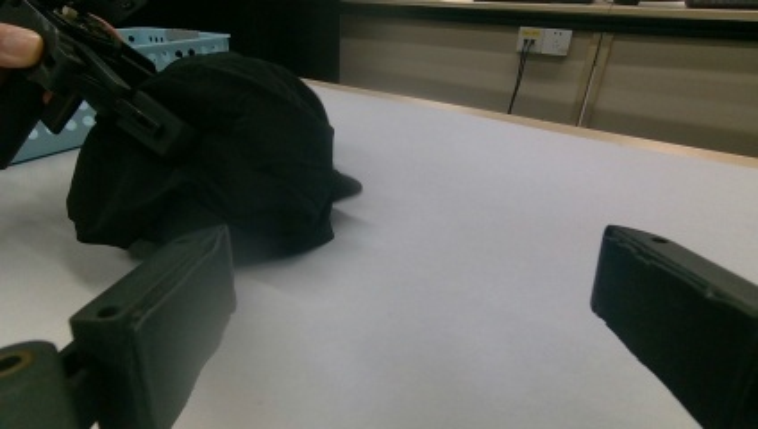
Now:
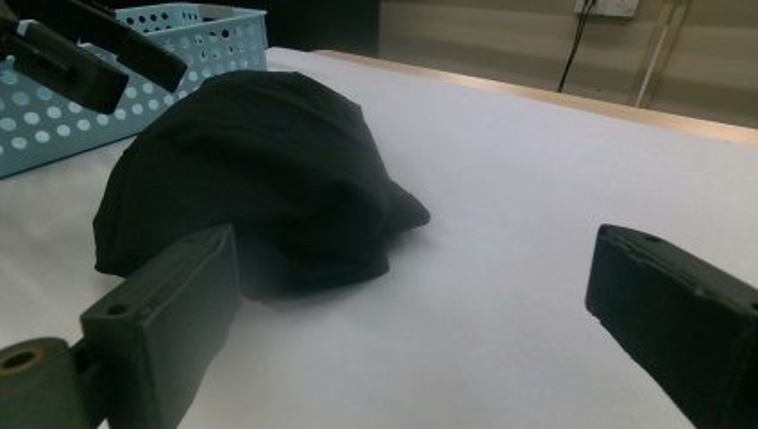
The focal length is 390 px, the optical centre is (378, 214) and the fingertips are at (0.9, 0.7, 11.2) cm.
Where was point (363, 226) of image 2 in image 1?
[310, 205]
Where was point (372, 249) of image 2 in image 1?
[319, 221]
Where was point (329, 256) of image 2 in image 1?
[276, 230]
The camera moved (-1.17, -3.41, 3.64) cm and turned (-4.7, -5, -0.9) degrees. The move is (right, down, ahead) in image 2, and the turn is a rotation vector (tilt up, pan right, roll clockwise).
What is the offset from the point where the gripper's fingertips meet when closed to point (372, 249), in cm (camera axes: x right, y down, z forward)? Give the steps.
In image 1: (319, 221)
Lens distortion: small
Without the rotation = (319, 221) rotated by (4.7, 5, 0.9) degrees = (354, 188)
Parallax in y = 188 - 249 = -61 px
Pixels from centre = 188 - 214 = -26 px
Depth = (focal length * move down - pixels from centre * move ahead) / parallax = (390 * (-3.41) - (-26) * 3.64) / (-61) = (-1329.9 - (-94.64)) / (-61) = -1235.26 / (-61) = 20.3 cm
Right of the camera = (x - centre x) * depth / focal length = (372 - 378) * 20.3 / 390 = -0.3 cm
Down from the camera = (y - centre y) * depth / focal length = (249 - 214) * 20.3 / 390 = 1.8 cm
From the fingertips = (right, down, depth) - fingertips = (-0.3, 1.8, 20.3) - (0.9, 0.7, 11.2) = (-1.2, 1.1, 9.1) cm
Between the fingers? no
